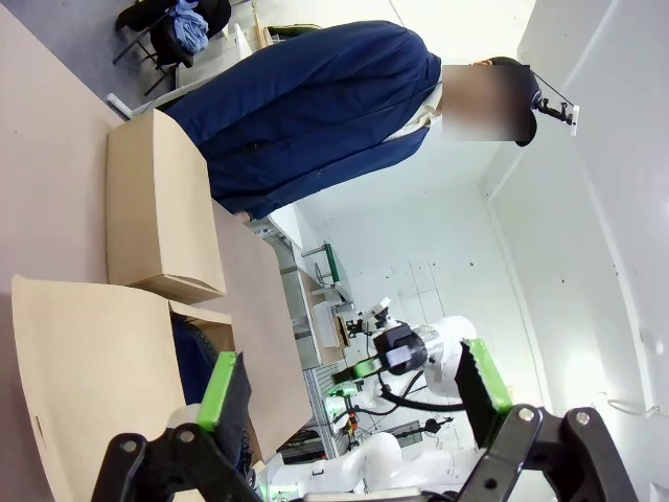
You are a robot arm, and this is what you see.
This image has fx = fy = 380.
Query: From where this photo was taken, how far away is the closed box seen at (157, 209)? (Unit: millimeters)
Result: 415 mm
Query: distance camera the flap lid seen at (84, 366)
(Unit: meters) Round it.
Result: 0.25 m
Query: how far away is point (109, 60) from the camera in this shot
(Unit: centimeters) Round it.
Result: 164 cm
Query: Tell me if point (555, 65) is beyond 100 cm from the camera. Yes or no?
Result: yes
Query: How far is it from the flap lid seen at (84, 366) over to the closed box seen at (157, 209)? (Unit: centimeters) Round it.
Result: 22 cm
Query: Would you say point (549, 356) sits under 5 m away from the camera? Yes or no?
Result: yes
